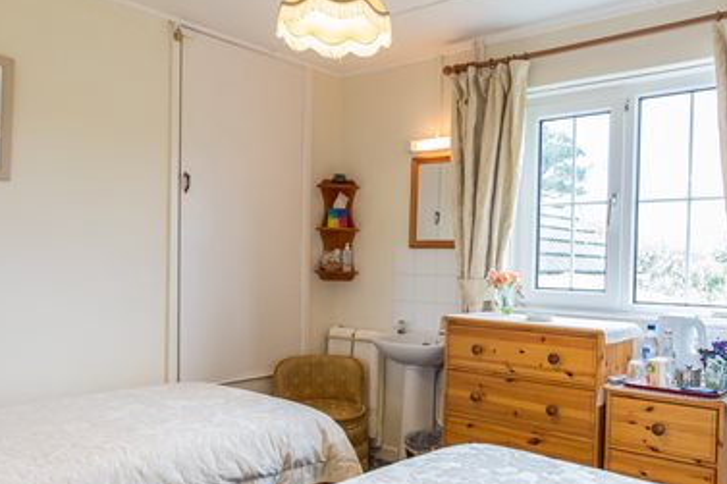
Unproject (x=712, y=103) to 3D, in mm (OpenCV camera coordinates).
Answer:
(1678, -670, 2725)

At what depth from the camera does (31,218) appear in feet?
9.98

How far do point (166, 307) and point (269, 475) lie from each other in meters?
1.40

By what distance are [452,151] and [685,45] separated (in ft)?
4.41

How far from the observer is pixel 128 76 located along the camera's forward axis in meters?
3.37

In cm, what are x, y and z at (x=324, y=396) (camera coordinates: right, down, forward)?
(-23, 99, 385)

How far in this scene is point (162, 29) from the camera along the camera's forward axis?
350 cm

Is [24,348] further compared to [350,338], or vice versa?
[350,338]

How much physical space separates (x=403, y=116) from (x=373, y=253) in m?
0.93

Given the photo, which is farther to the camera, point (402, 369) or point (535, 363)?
point (402, 369)

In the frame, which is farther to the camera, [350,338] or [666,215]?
[350,338]

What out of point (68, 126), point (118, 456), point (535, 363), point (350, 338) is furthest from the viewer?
point (350, 338)

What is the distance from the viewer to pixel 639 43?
2920mm

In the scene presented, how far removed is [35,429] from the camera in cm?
235

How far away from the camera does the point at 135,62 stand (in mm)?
3399

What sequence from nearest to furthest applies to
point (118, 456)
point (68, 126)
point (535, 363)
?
1. point (118, 456)
2. point (535, 363)
3. point (68, 126)

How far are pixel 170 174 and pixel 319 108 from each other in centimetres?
120

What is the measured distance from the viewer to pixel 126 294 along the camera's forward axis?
3.31m

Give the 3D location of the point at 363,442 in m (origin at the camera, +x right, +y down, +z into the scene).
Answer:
(0.01, 1.21, 3.57)

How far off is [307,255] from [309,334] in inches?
21.3

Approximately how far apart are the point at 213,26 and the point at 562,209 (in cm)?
222

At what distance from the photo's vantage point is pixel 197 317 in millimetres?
3585

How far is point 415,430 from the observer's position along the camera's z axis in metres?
3.44
